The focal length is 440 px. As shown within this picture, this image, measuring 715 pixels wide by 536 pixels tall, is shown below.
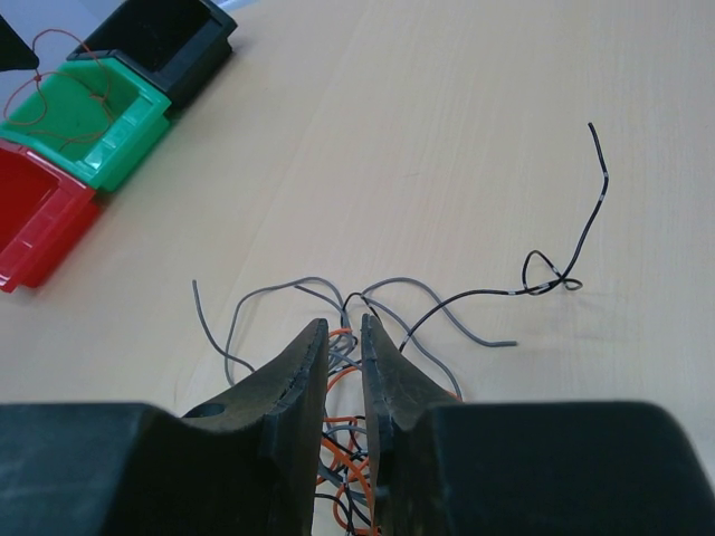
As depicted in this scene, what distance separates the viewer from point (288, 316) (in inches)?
10.66

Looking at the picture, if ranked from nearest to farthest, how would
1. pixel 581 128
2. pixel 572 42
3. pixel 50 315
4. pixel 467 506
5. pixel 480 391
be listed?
pixel 467 506 → pixel 480 391 → pixel 581 128 → pixel 572 42 → pixel 50 315

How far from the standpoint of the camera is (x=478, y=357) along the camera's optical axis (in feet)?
0.683

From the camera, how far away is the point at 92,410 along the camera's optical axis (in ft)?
0.112

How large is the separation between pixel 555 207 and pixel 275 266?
0.578 feet

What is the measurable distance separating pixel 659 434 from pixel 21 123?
25.58 inches

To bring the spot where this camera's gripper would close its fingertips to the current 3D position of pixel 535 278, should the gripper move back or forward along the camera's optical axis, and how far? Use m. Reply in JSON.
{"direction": "forward", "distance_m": 0.067}

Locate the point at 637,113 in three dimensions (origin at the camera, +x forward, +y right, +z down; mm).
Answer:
(240, 153, -87)

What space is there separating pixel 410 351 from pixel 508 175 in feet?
0.385

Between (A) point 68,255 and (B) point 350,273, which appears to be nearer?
(B) point 350,273

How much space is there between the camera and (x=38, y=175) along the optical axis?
1.638 ft

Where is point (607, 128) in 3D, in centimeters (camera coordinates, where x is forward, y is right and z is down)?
(24.3, 13.8, -7.9)

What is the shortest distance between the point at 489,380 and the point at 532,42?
0.242 metres

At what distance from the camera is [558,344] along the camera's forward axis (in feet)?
0.642

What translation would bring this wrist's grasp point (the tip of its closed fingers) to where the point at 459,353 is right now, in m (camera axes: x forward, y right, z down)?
(0.064, 0.053, 0.020)

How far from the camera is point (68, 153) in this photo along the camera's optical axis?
1.781 ft

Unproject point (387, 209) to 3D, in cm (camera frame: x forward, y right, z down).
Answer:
(28.2, 1.7, -3.9)

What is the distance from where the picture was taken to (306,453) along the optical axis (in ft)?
0.289

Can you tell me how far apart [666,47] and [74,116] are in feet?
1.987

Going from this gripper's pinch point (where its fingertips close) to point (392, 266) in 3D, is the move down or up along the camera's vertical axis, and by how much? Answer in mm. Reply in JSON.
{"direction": "up", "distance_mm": 22}

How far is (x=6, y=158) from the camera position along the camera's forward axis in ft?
1.612

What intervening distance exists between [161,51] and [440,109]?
0.471 m

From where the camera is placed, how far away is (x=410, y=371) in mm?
95

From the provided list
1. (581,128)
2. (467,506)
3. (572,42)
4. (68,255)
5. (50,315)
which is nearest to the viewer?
(467,506)

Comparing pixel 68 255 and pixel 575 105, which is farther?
pixel 68 255

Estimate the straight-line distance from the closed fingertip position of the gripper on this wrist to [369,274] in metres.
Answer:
0.114

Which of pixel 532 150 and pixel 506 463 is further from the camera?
pixel 532 150
